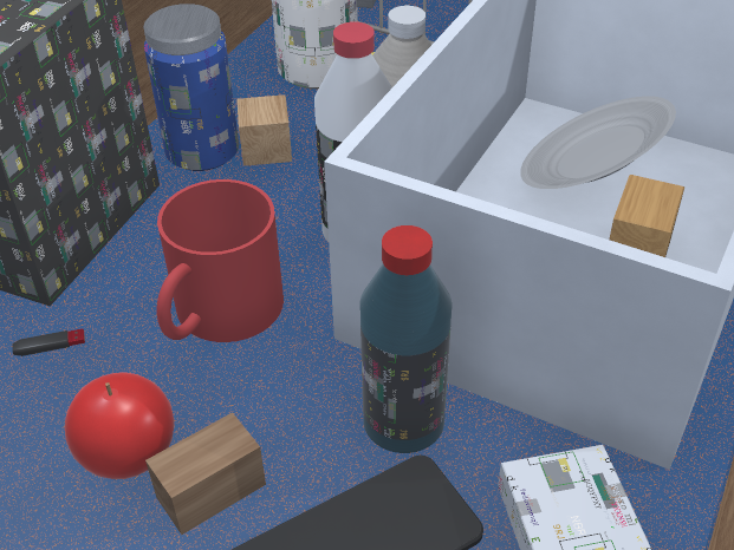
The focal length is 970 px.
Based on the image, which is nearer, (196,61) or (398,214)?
(398,214)

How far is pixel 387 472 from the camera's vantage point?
65.0 cm

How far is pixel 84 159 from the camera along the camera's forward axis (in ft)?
2.524

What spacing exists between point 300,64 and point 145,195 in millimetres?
219

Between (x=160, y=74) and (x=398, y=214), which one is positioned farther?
(x=160, y=74)

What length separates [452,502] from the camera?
0.633m

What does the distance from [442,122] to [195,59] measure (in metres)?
0.217

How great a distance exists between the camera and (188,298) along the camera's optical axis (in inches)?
28.49

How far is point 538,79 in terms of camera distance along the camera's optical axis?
956 millimetres

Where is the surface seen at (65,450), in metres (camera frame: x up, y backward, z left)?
(-0.122, -0.677, 0.209)

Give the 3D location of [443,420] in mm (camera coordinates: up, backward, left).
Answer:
(-102, -679, -53)

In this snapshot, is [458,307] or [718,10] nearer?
[458,307]

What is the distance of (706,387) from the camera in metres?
0.709

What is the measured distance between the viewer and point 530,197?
863 mm

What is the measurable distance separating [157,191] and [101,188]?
86 millimetres

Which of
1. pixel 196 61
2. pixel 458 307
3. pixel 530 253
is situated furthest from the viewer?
pixel 196 61

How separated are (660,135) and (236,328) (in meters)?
0.383

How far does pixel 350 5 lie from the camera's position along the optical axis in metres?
0.950

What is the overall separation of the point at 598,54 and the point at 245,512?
1.765 ft

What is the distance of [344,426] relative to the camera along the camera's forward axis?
68.8 cm

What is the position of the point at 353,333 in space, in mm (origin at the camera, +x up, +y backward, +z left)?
(-44, -733, 10)

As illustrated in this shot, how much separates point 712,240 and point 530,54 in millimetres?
258

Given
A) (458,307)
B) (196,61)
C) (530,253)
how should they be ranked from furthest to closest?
(196,61) → (458,307) → (530,253)
